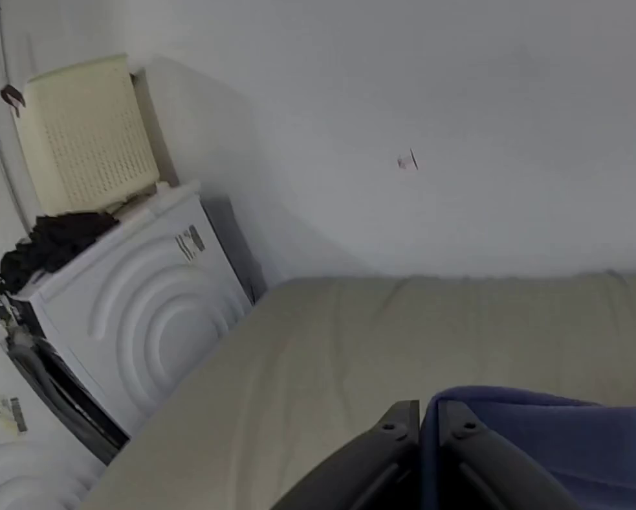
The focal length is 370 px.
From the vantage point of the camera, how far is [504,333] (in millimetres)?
569

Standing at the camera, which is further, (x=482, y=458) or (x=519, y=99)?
(x=519, y=99)

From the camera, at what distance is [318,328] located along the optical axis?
79.6 centimetres

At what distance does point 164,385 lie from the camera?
89.8 cm

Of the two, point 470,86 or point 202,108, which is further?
point 202,108

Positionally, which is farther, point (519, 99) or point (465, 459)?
point (519, 99)

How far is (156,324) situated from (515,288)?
861 millimetres

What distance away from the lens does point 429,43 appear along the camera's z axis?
0.63 m

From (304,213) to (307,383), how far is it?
51.6 centimetres

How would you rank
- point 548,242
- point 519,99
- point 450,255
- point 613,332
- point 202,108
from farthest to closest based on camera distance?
point 202,108 > point 450,255 > point 548,242 > point 519,99 > point 613,332

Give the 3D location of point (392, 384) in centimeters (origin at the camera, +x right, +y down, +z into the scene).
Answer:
(11.5, 21.5, 57.7)

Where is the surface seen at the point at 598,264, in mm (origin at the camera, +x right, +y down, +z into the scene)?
(603, 24, 638)

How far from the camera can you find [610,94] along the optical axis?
1.560 ft

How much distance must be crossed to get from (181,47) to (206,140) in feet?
0.99

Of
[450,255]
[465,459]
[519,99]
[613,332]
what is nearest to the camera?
[465,459]

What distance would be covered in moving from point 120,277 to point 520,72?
38.51 inches

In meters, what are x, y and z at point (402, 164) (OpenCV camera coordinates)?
(0.184, -0.204, 0.796)

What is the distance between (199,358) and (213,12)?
0.94 metres

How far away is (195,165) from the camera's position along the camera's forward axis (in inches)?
47.30

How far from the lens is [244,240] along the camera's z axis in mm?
1248

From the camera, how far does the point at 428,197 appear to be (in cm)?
79.9

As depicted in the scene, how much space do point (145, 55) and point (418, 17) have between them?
0.95 m

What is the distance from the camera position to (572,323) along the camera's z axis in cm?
51.4
